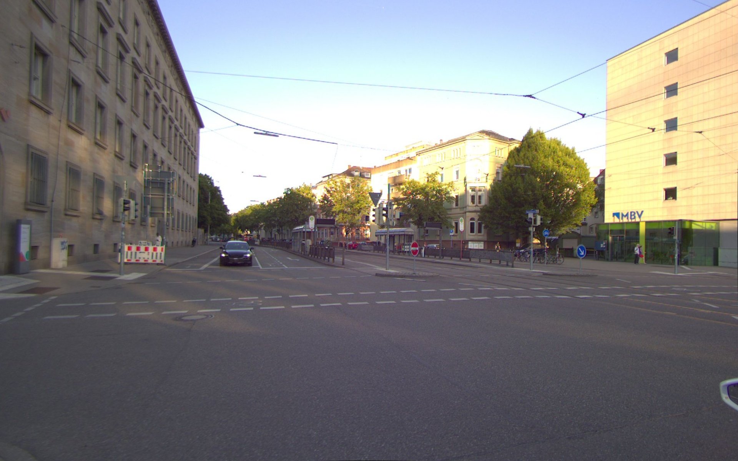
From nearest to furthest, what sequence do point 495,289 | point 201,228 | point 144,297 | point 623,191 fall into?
point 144,297
point 495,289
point 623,191
point 201,228

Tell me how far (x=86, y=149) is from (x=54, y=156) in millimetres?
3674

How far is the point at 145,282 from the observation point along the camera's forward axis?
42.4 feet

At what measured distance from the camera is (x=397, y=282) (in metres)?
13.2

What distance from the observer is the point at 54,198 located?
17107 mm

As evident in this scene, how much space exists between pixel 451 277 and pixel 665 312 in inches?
295

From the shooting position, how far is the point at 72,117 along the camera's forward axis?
19099 mm

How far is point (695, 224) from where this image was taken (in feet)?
117

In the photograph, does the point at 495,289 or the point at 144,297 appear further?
the point at 495,289

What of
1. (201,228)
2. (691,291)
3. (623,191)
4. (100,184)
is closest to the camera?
(691,291)

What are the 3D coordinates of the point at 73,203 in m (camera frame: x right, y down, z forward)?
(-14.82, -1.45, 18.81)

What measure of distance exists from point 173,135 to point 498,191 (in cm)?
3905

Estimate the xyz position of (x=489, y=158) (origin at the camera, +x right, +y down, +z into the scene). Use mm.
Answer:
(16906, -10431, 54482)

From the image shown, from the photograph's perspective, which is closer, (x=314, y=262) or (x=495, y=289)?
(x=495, y=289)

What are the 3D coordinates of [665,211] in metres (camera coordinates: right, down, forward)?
(29.30, -2.08, 37.76)

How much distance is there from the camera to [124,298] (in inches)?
376

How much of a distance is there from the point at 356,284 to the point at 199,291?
4.78 m

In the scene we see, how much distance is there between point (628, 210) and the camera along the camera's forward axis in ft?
136

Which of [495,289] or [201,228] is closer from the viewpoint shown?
[495,289]

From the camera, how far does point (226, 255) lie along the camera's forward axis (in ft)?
72.6

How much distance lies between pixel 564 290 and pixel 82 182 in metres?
23.1

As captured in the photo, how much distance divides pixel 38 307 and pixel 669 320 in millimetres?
12764

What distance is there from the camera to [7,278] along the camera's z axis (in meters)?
12.0
